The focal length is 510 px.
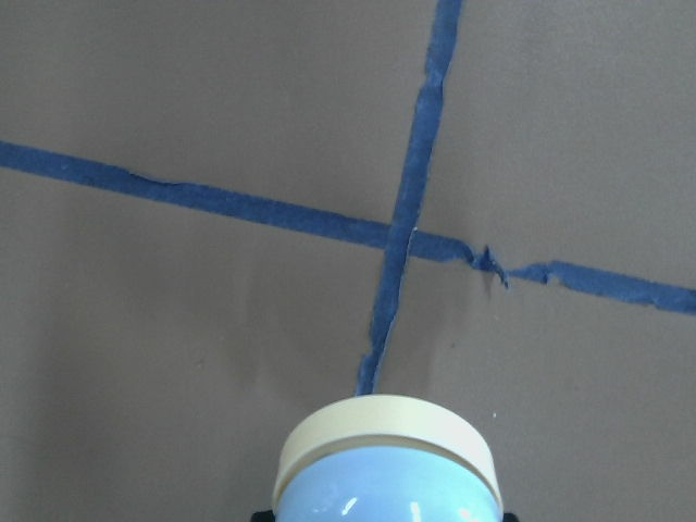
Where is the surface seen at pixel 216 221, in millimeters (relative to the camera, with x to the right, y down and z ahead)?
(-52, -17, 200)

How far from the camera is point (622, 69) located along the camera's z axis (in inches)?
7.43

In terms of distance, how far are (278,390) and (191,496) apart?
60 millimetres

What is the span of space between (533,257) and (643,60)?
0.083 meters

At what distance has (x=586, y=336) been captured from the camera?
0.200m

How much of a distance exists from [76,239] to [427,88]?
0.494ft

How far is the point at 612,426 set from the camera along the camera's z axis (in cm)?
20.3

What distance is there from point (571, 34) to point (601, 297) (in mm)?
101

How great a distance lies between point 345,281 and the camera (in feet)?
0.656

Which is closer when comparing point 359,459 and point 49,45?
point 359,459

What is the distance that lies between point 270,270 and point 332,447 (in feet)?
0.291

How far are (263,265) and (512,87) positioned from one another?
11.7cm

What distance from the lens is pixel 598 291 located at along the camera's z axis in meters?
0.198

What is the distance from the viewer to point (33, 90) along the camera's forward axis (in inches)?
7.76

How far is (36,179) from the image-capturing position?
0.659 ft

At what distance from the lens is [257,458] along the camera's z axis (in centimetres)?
20.9

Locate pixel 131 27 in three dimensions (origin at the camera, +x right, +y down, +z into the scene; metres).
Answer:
(-0.083, -0.091, 0.193)

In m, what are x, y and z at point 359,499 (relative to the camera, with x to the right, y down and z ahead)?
(0.003, 0.055, 0.117)

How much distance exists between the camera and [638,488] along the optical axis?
0.673 feet

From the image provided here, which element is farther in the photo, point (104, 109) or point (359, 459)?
point (104, 109)

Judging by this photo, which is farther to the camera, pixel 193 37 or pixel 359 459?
pixel 193 37
